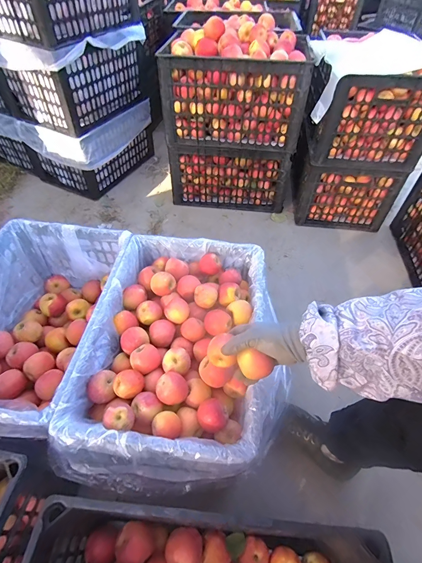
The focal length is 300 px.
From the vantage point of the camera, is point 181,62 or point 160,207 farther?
point 160,207

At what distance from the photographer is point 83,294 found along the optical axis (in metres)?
0.942

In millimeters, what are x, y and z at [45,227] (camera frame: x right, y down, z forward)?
(-451, -148, 820)

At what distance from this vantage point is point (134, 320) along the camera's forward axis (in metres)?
0.679

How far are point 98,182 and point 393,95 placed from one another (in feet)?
3.765

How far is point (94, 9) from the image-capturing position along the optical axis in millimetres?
1032

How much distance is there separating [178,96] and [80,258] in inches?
24.99

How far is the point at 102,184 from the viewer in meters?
1.369

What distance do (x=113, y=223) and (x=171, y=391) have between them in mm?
904

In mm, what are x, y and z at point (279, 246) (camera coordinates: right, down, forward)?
(270, -141, 1190)

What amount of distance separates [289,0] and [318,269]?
5.408ft

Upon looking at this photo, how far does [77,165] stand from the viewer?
4.081ft

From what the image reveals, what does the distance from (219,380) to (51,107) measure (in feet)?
3.867

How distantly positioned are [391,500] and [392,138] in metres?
1.018

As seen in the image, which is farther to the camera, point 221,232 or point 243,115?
point 221,232

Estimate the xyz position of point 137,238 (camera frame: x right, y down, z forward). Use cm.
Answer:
(-19.2, -11.3, 78.9)

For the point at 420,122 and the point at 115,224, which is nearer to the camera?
the point at 420,122

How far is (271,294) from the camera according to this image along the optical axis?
107.2cm

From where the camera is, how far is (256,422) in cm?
50.1

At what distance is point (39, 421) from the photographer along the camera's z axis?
19.71 inches

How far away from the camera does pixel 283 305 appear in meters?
1.059

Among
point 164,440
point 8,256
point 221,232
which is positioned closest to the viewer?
point 164,440

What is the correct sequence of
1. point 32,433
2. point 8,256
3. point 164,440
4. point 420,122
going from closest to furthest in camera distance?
point 164,440
point 32,433
point 8,256
point 420,122
